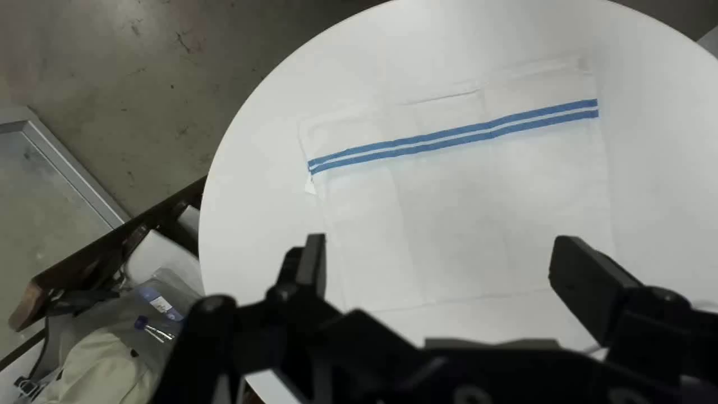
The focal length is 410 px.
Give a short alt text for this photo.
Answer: Striped cloth on a round white table
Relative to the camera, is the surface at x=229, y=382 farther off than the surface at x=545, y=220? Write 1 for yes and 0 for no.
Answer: 0
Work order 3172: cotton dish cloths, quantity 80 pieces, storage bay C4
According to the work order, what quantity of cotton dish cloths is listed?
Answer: 80 pieces
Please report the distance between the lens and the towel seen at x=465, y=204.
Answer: From the viewpoint of this photo, the towel seen at x=465, y=204 is 612mm away.
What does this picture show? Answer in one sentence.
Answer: A white cloth with blue stripes lies on a round white table, seen from above with the dark jaws of a gripper in the foreground and a cluttered area at the lower left.
